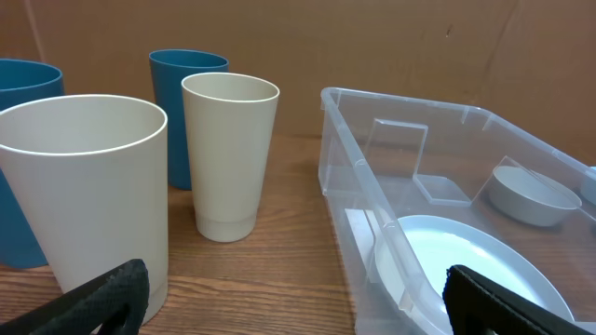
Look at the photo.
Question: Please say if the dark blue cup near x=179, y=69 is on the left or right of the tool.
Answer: left

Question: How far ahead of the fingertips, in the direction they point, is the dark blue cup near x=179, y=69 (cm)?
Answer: ~25.6 centimetres

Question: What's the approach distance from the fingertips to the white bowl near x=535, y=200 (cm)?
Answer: ~25.4 centimetres

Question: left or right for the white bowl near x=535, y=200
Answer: right

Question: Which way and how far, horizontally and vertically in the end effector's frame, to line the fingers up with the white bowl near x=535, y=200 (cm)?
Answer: right by 30.0 centimetres and down by 13.2 centimetres

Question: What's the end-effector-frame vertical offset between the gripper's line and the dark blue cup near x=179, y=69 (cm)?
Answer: up by 2.7 centimetres

